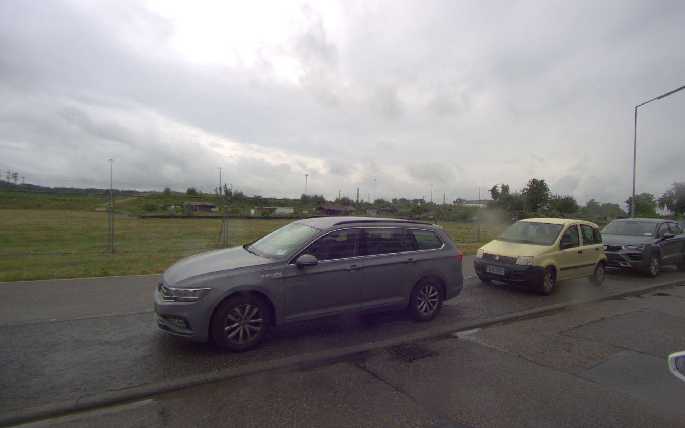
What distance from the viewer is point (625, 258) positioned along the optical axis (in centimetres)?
986

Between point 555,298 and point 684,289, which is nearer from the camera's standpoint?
point 555,298

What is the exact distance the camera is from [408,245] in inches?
210

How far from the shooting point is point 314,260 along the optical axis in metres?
4.40

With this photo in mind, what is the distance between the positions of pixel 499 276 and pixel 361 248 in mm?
4015

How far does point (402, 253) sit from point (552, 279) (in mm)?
4253

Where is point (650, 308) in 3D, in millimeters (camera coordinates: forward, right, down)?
(6492, 5650, 1628)

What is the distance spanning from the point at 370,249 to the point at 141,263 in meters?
6.22

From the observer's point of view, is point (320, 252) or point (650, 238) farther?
point (650, 238)

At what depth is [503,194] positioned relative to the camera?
73862 mm

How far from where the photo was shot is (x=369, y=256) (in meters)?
4.88

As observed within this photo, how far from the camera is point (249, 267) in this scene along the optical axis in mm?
4137

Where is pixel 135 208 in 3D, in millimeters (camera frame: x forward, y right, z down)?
(58182, -34685, -1315)

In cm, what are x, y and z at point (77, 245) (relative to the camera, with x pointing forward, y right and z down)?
(1139, -869, 91)

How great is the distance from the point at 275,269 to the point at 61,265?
21.8ft

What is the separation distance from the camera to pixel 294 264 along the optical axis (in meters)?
4.34

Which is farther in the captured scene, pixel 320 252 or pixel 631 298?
pixel 631 298

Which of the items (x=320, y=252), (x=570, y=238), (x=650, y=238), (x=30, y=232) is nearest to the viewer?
(x=320, y=252)

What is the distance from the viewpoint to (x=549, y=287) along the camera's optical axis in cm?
786

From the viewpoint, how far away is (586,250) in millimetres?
8131

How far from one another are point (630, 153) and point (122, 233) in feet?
94.9

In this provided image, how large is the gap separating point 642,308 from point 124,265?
10.8 metres

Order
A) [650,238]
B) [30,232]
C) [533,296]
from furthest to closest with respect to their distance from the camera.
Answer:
[30,232], [650,238], [533,296]
